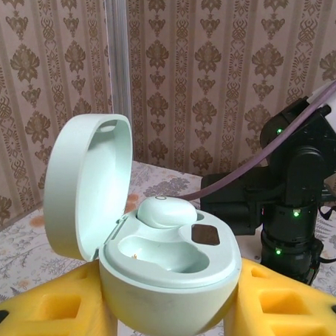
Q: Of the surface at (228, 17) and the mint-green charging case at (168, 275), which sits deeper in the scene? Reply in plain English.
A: The surface at (228, 17) is further.
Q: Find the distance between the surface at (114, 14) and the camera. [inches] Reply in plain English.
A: It's 29.4 inches away.
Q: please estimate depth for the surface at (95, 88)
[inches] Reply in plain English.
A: Roughly 30.6 inches.
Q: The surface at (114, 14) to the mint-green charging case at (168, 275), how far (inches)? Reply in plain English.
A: Approximately 32.0 inches.
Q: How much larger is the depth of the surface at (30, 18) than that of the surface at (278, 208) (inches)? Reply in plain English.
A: 10.4 inches.
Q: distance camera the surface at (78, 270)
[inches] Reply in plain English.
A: I'd estimate 3.3 inches.
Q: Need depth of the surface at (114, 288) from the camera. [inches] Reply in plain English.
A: Looks like 2.9 inches.
